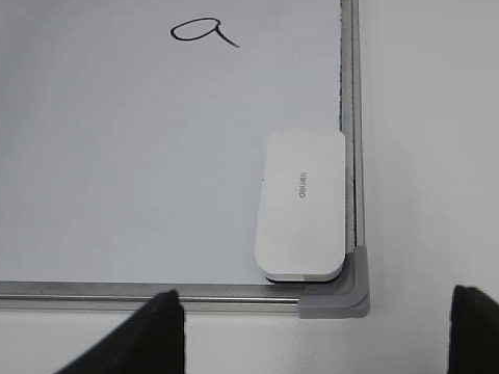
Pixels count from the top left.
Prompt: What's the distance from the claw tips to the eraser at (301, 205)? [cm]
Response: The gap between the jaw tips and the eraser at (301, 205) is about 23.4cm.

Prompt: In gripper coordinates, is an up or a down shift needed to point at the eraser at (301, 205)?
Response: In the gripper's frame, the vertical direction toward the eraser at (301, 205) is down.

